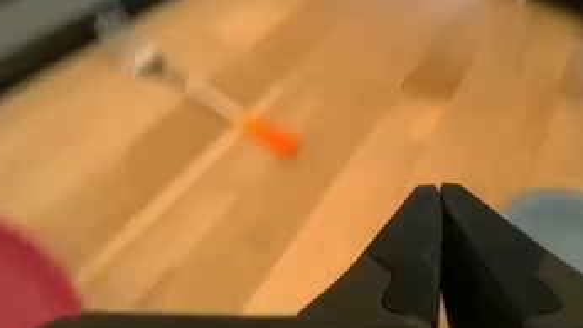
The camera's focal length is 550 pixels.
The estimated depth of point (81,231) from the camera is 0.370 metres.
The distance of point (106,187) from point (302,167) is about 0.136 metres.
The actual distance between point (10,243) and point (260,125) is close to 0.187 metres.
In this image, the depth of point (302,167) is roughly 0.426 metres.
